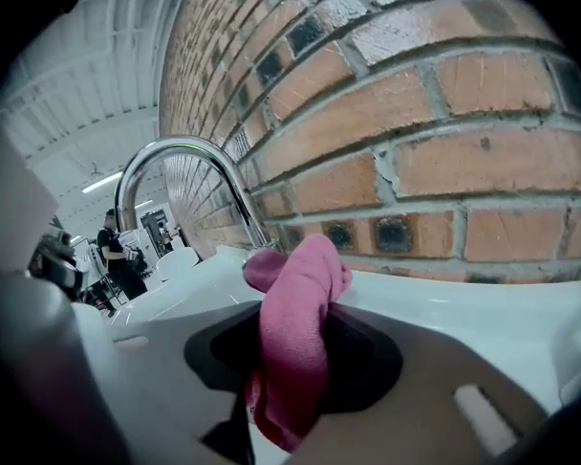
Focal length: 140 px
- From the camera, how far is the spot at pixel column 199, row 218? Round it. Spell it out.
- Eighty-one centimetres.
- From the camera, how far is the spot at pixel column 268, row 194? Round it. Spell it out.
- Twenty-four centimetres.
- From the camera, how far is the spot at pixel column 365, row 232? Round it. Spell it out.
- Fifteen centimetres.
- From the camera, how far is the spot at pixel column 399, row 120? Round it. Spell it out.
- Eight centimetres.
- From the camera, how far is the spot at pixel column 342, row 230? Round it. Spell it out.
- Seventeen centimetres.
- From the camera, how far is the spot at pixel column 207, row 127? Round it. Spell it out.
- Thirty-one centimetres.
- The spot at pixel column 326, row 164 is how far from the camera? Round it. Spell it out.
- Fifteen centimetres.
- How much distance lies between the spot at pixel column 268, row 194 and the spot at pixel column 199, row 218, point to point? Round it. Spell it out.
- Seventy-eight centimetres.
